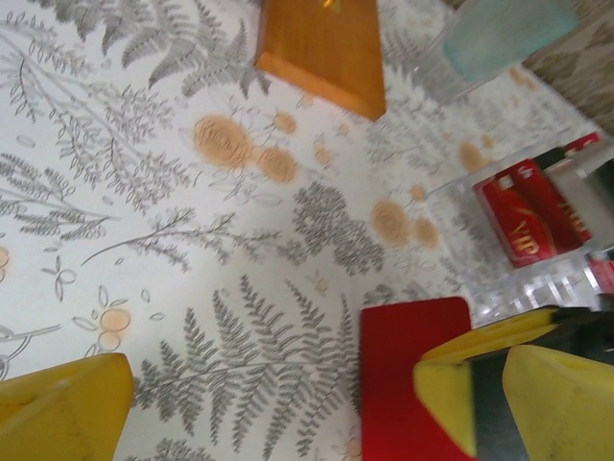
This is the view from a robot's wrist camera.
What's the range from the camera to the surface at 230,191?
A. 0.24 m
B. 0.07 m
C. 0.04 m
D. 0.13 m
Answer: A
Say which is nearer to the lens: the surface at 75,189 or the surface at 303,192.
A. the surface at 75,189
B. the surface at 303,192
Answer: A
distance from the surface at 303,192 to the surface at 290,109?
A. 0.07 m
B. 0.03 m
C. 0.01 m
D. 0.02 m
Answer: A
